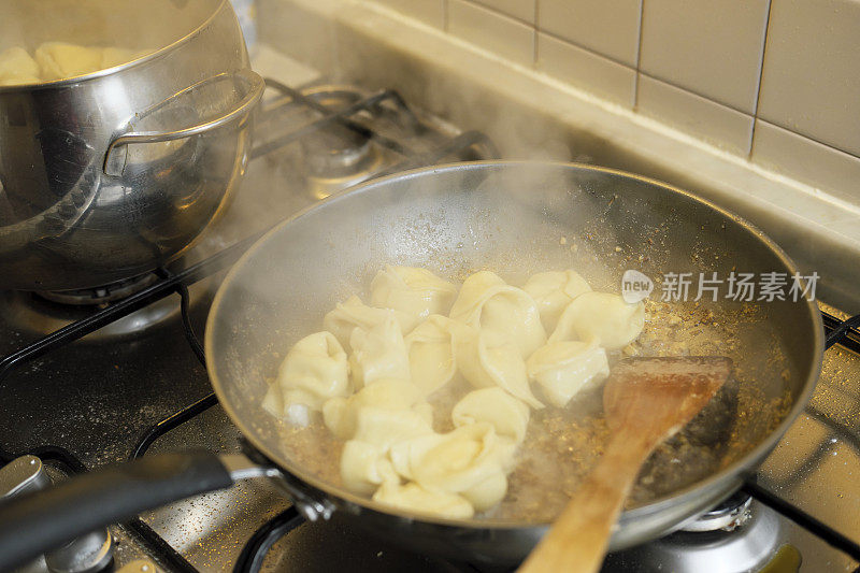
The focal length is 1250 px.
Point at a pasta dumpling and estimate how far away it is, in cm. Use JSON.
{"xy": [459, 462], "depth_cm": 56.2}
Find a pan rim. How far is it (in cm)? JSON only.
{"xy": [449, 521], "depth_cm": 49.7}
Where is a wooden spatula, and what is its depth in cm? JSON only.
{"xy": [629, 447], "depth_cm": 55.5}
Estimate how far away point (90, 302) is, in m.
0.743
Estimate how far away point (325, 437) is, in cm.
61.9
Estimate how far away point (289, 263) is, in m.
0.694
